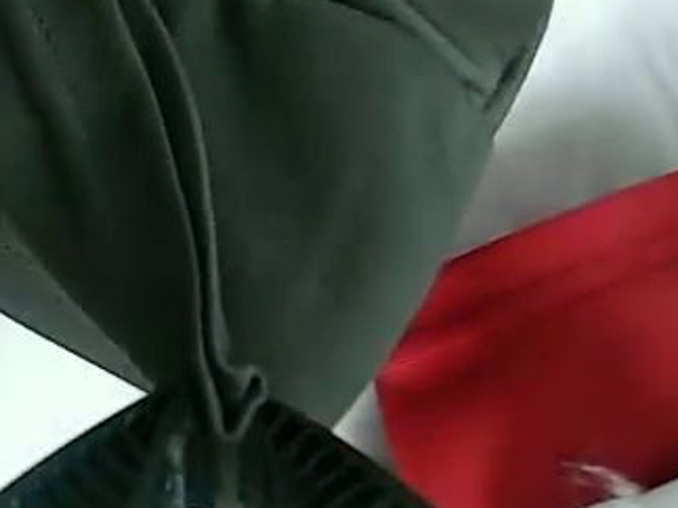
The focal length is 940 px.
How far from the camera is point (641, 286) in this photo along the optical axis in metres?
0.186

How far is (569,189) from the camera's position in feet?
0.721

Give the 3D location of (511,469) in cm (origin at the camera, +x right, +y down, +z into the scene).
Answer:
(3.3, 4.1, 18.4)

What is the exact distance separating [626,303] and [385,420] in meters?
0.054

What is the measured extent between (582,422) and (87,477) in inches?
4.14

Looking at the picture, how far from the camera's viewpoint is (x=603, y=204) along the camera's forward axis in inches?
7.45

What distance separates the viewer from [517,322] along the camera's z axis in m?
0.189

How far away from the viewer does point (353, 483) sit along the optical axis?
0.111 meters

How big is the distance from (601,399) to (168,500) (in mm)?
96

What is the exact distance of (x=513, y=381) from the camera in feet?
0.613

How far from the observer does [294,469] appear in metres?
0.114

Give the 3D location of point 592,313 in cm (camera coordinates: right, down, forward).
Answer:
(4.9, 1.2, 18.6)

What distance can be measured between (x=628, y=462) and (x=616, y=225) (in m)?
0.045

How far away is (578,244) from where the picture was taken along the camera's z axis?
18.9 cm

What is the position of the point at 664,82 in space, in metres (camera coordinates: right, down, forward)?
(0.072, -0.038, 0.218)

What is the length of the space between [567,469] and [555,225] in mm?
47

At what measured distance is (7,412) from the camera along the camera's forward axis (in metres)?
0.205

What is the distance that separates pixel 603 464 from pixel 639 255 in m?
0.041
